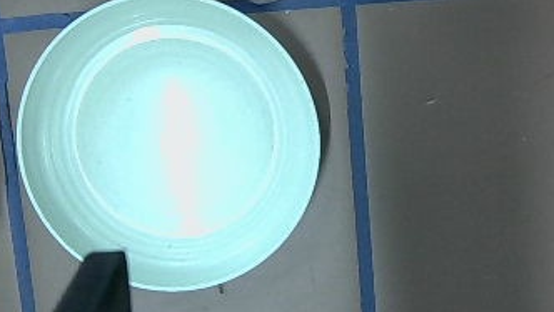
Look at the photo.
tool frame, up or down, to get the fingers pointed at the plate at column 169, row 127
Down.
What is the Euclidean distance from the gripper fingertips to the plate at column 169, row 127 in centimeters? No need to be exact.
Roughly 38 cm.
